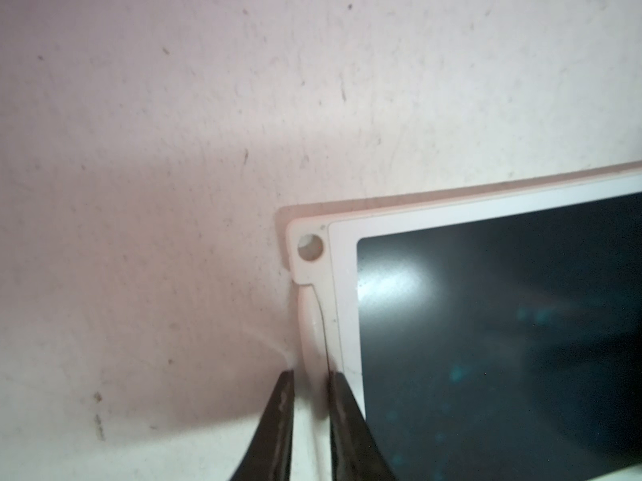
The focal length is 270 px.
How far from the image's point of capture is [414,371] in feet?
0.34

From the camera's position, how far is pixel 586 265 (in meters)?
0.11

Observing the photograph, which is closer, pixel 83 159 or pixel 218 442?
pixel 83 159

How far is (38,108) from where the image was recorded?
0.210 feet

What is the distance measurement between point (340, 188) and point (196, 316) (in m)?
0.06

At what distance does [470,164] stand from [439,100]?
0.02 metres

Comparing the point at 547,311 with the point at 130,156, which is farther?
the point at 547,311

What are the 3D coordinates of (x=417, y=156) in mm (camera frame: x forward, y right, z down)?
(87, 31, -25)

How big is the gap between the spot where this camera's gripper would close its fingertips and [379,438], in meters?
0.04

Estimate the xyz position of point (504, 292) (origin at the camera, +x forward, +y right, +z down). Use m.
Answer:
(0.104, 0.068, 0.018)

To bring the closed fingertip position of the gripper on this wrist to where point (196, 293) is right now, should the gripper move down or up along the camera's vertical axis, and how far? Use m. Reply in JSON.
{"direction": "up", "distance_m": 0.033}

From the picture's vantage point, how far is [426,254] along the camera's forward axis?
9.4 centimetres

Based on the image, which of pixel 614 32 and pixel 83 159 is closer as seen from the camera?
pixel 83 159

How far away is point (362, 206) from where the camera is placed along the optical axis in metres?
0.09

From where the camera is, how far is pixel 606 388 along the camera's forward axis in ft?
0.42

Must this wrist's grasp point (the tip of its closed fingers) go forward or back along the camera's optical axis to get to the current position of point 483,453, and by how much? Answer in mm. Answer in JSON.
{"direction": "forward", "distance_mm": 28}

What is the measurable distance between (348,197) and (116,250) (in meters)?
0.07

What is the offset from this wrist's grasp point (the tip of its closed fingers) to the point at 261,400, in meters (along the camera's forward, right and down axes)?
(0.001, -0.017, 0.005)

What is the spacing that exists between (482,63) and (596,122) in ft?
0.16

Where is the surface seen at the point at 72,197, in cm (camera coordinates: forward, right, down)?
(7.0, -6.9, -1.1)

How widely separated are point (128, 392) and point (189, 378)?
0.065ft

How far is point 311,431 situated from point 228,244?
76 mm

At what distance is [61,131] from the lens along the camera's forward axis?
0.217ft

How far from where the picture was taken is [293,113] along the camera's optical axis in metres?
0.08

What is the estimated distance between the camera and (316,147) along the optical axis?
8.0 cm
